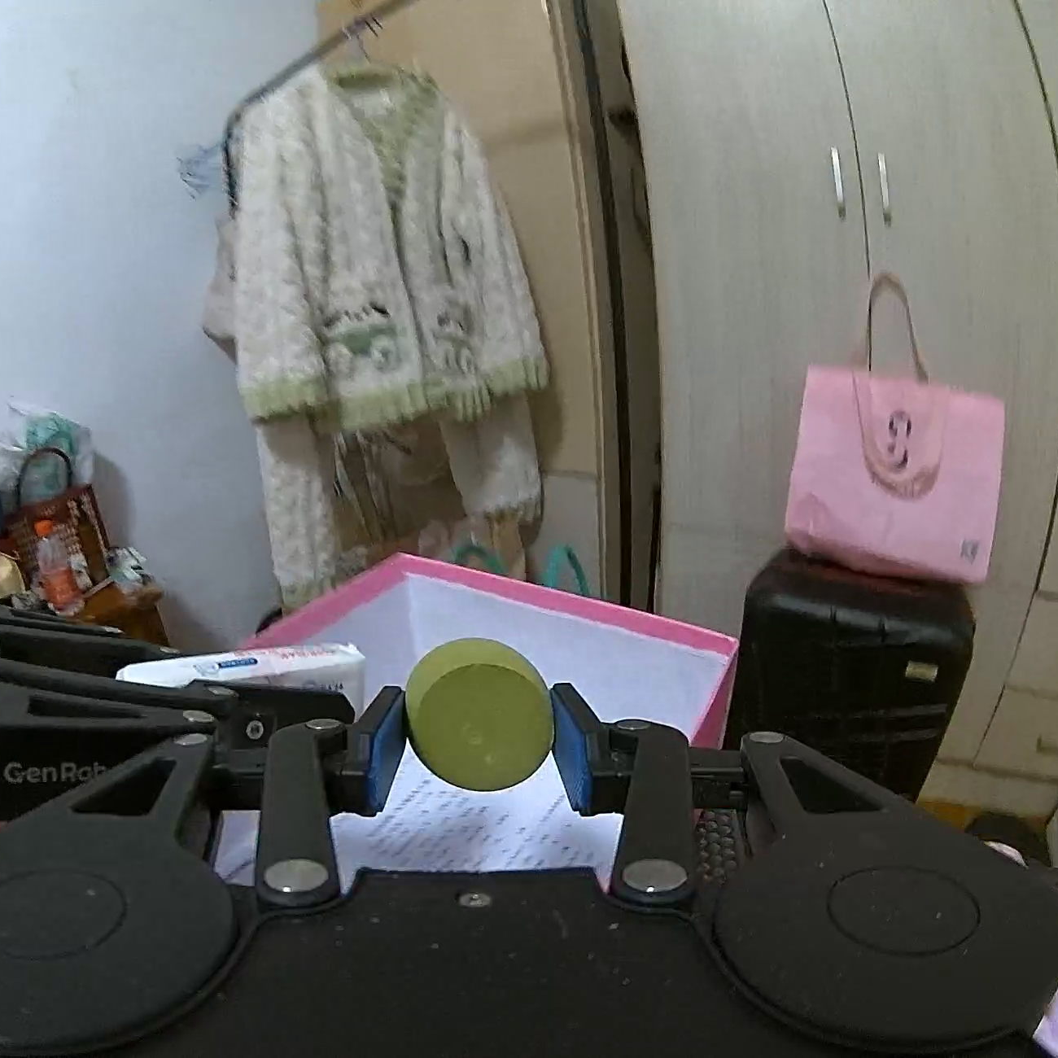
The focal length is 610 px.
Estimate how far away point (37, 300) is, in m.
0.977
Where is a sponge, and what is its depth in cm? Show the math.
Location: (479, 713)
Endpoints: (469, 638), (490, 791)
Apparent span = √((490 - 469)² + (791 - 638)²) = 154 px
Actual span ≈ 3.5 cm
Distance = focal length · actual span / apparent span = 610 · 3.5 / 154 = 13.9 cm
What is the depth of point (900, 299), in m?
0.654
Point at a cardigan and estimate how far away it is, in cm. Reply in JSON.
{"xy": [386, 302], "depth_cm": 88.3}
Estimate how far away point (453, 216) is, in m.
0.940
